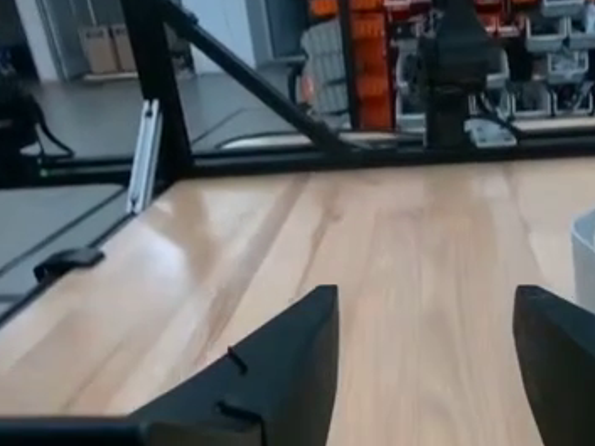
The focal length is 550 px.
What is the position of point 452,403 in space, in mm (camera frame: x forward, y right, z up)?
(299, 87, -101)

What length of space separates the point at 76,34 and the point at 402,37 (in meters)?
3.596

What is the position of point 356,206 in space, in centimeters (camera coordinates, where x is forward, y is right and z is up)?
(58.4, 6.5, 1.8)

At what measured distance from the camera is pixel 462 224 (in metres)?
0.503

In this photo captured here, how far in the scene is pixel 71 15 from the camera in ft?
15.915

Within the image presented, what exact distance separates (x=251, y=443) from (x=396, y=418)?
26.0 centimetres

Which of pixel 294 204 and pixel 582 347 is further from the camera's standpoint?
pixel 294 204

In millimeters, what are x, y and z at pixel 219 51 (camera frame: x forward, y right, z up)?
(677, -91, 209)

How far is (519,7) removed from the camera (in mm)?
1975

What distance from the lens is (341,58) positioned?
97.24 inches

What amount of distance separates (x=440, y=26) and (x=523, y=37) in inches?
65.42

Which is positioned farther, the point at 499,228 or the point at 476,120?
the point at 476,120

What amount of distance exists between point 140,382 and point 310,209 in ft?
0.921

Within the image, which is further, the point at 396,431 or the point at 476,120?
the point at 476,120

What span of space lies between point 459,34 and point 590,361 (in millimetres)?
593

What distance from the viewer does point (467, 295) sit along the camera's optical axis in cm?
39.4

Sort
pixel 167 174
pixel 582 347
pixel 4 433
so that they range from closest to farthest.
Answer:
pixel 4 433, pixel 582 347, pixel 167 174

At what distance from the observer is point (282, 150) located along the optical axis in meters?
0.739

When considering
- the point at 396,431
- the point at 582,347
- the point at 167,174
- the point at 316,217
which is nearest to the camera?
the point at 582,347

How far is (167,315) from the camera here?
0.436 m

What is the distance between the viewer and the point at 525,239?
1.506ft

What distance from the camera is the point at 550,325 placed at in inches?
3.23
